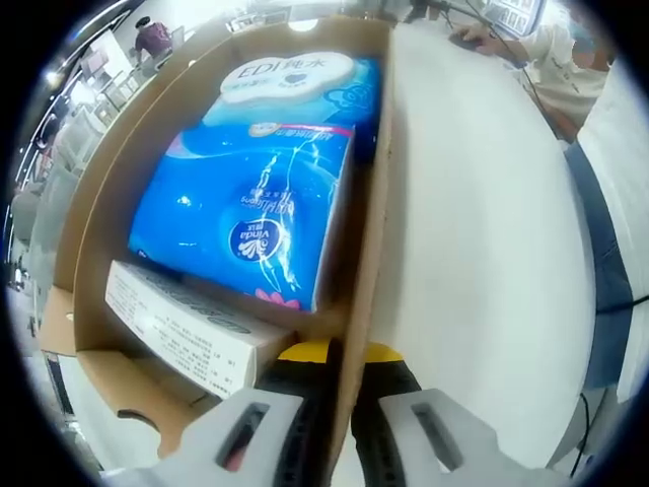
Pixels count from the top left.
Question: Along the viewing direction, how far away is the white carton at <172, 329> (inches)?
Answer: Approximately 2.7 in

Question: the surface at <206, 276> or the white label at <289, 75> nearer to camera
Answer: The surface at <206, 276>

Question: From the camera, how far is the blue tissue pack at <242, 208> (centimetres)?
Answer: Approximately 8.4 cm

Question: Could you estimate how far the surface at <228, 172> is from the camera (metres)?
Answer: Approximately 0.090 m

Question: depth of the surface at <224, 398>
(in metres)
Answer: Approximately 0.060 m

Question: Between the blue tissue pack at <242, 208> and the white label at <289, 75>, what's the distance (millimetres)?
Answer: Approximately 110 mm

